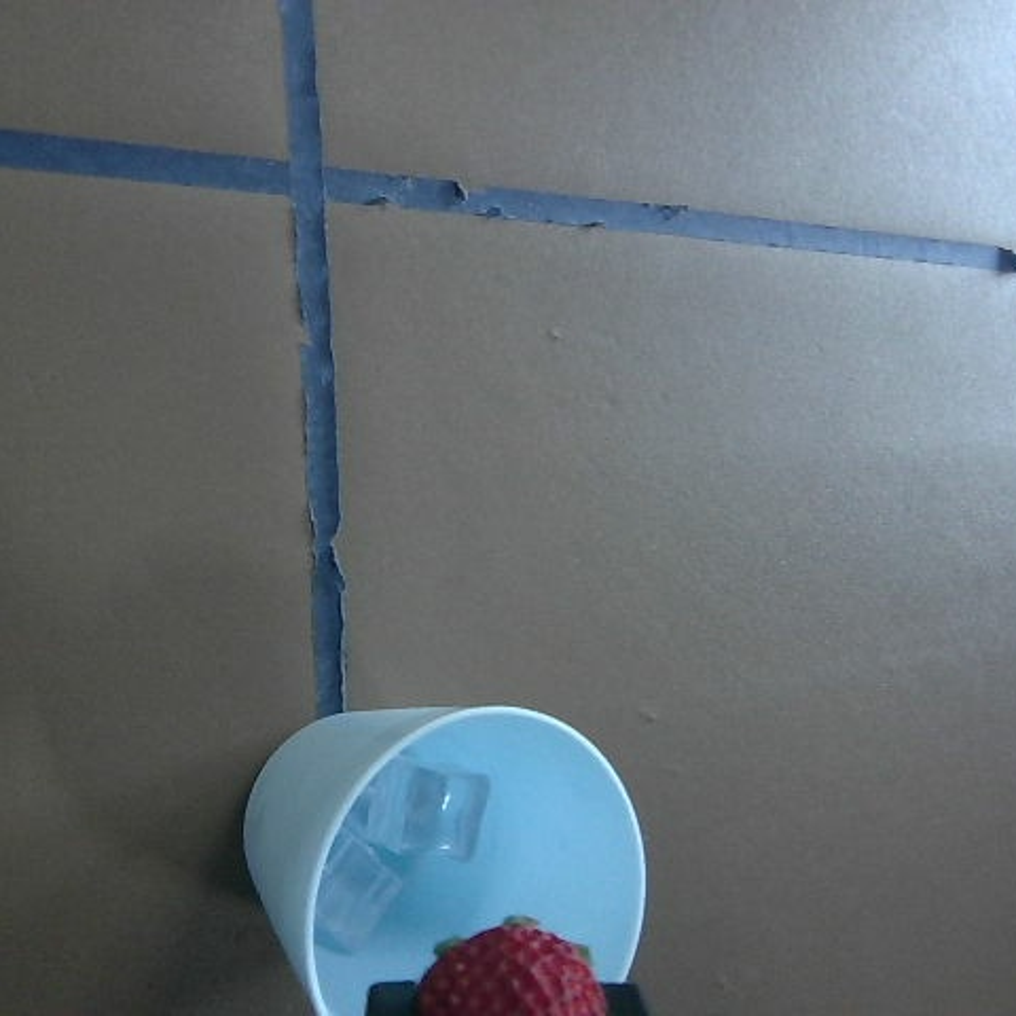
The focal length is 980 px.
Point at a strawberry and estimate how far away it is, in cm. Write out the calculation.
Pixel: (504, 972)
Opposite edges: (432, 967), (589, 967)
Size in pixels = 589 - 432 = 157 px
Actual size ≈ 2.3 cm
Depth = focal length × actual size / size in pixels = 980 × 2.3 / 157 = 14.4 cm
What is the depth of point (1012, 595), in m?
0.401
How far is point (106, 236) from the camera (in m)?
0.255
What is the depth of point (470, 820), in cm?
25.7
